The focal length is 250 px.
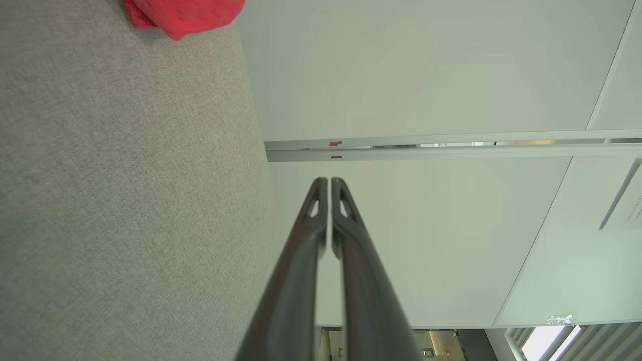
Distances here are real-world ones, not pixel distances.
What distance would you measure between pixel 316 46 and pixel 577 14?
63.8 cm

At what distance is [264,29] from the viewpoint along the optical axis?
628 millimetres

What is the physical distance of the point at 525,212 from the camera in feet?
2.794

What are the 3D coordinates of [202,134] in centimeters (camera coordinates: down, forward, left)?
(-3.5, 22.9, 11.0)

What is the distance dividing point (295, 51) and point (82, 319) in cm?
65.9

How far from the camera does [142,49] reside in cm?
16.4

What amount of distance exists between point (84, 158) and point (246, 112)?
0.209 m

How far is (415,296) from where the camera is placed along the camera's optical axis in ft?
3.598

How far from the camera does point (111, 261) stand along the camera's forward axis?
0.473ft

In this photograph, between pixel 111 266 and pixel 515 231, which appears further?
pixel 515 231

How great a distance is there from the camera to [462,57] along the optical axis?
0.622m

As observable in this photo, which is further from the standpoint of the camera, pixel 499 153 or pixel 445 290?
pixel 445 290

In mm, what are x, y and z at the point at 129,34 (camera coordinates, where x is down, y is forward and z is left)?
(-90, 154, 124)

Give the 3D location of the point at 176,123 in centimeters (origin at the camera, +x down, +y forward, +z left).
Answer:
(-4.0, 19.7, 11.6)

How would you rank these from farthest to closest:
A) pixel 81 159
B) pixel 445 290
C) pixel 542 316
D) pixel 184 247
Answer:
1. pixel 542 316
2. pixel 445 290
3. pixel 184 247
4. pixel 81 159

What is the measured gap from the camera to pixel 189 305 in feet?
0.692

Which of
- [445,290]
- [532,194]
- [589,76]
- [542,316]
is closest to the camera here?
[589,76]

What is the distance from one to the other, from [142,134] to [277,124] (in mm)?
598

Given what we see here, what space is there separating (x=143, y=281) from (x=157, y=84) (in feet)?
0.462

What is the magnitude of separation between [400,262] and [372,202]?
329 mm

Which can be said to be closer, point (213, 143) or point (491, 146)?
point (213, 143)

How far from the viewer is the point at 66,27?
118 millimetres

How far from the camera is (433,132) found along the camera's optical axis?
725mm
